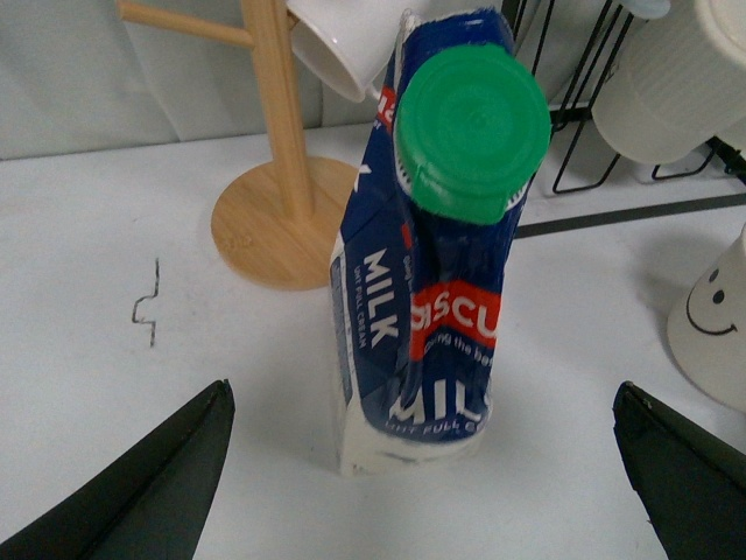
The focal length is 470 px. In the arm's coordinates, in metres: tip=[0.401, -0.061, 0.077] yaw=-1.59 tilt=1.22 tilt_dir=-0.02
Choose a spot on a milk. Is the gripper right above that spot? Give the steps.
Milk: pixel (449, 293)
Going straight down, the gripper lands at: (383, 541)
Offset right in the image ≈ 0.009 m
Offset up in the image ≈ 0.020 m
Image right, in the arm's axes = (cos(yaw), sin(yaw)) = (cos(-1.59), sin(-1.59)) = (-0.019, -1.000)
Image up, in the arm's axes = (-sin(yaw), cos(yaw)) = (1.000, -0.019)
Move = offset right * image right + offset up * image up = 0.009 * (-0.019, -1.000) + 0.020 * (1.000, -0.019) = (0.020, -0.009) m
New position = tip + move = (0.401, -0.061) + (0.020, -0.009) = (0.421, -0.070) m
Distance to move = sqrt(0.020^2 + (-0.009)^2) = 0.022 m
Lined up (within 0.02 m)? 0.022 >= 0.02, so no
